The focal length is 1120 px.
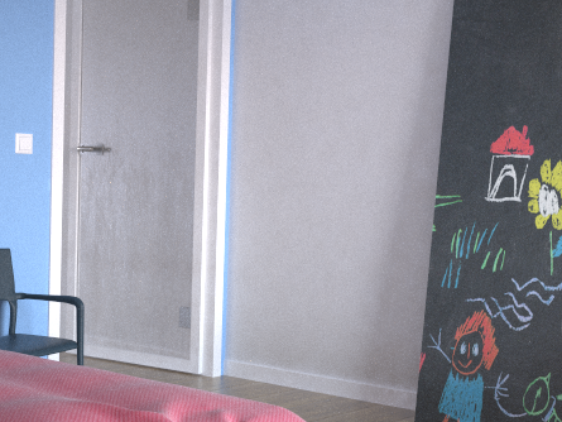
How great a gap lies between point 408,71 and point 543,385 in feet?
4.91

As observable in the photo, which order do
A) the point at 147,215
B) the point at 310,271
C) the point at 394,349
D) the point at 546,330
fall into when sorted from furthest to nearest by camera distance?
the point at 147,215 > the point at 310,271 > the point at 394,349 > the point at 546,330

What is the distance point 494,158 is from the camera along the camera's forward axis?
14.5 ft

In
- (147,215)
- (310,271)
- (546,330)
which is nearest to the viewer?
(546,330)

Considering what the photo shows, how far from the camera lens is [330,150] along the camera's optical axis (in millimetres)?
5117

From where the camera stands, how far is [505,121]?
440 centimetres

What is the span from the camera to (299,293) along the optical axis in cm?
524

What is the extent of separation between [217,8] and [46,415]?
10.9 ft

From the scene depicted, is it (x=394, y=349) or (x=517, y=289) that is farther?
(x=394, y=349)

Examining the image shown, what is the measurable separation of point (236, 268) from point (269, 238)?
0.86 feet

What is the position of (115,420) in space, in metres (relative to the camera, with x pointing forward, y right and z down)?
(2.49, -0.36, 0.46)

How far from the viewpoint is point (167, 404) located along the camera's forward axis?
2615 mm

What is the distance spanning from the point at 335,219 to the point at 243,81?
0.87 m

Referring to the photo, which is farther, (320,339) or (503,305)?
(320,339)

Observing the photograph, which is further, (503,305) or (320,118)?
(320,118)

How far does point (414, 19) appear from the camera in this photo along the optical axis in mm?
4810

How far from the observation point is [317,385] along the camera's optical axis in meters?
5.16

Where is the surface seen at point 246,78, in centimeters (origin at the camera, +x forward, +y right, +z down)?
(545, -16, -63)

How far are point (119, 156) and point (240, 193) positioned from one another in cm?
74

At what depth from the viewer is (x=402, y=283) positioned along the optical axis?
486 cm

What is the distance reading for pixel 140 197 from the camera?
18.8 feet

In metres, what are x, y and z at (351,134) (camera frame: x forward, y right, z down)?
(5.04, 0.32, -0.34)

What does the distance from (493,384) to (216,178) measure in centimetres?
181
